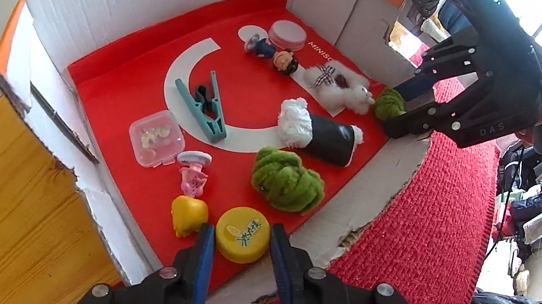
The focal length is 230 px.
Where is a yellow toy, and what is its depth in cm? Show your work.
Pixel: (189, 214)
Opposite edges: (171, 217), (208, 213)
Span in the image = √((208 - 171)² + (217 - 213)²) = 37 px
Real span ≈ 2.0 cm
Distance = focal length · real span / span in the image = 230 · 2.0 / 37 = 12.4 cm
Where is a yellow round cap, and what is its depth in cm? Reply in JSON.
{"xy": [242, 239], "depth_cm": 11.8}
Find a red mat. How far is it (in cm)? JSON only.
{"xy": [430, 231], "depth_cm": 15.8}
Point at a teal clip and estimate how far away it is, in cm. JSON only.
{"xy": [204, 106], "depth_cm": 15.8}
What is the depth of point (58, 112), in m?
0.094
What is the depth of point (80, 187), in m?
0.091
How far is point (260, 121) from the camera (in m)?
0.170
